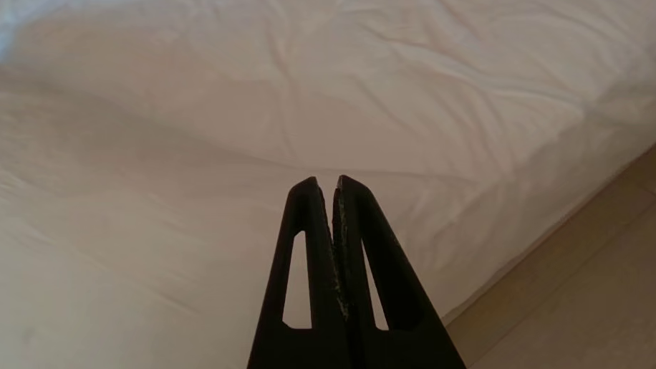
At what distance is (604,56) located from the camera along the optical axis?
0.513 metres

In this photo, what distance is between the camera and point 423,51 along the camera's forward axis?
1.794 ft

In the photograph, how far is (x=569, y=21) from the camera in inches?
20.83

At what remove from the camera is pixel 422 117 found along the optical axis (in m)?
0.505

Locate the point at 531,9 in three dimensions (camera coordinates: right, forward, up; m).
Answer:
(0.228, 0.546, 0.197)

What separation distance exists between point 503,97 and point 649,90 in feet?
0.591

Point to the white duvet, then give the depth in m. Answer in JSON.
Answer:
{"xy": [124, 201], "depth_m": 0.318}

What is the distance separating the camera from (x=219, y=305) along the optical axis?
0.966ft

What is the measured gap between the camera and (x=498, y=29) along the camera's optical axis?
0.542 m

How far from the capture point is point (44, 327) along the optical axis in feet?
0.911

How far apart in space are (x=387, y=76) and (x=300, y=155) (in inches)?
5.45

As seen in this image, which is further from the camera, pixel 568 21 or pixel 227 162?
pixel 568 21

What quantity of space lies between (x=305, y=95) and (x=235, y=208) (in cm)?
25.6

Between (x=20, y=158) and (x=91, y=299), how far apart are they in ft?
0.462

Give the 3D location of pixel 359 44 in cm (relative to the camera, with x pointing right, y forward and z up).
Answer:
(3.6, 57.3, 16.9)

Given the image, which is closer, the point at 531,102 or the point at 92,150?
the point at 92,150

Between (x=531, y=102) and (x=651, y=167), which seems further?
(x=651, y=167)

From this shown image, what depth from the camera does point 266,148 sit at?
52.3 cm
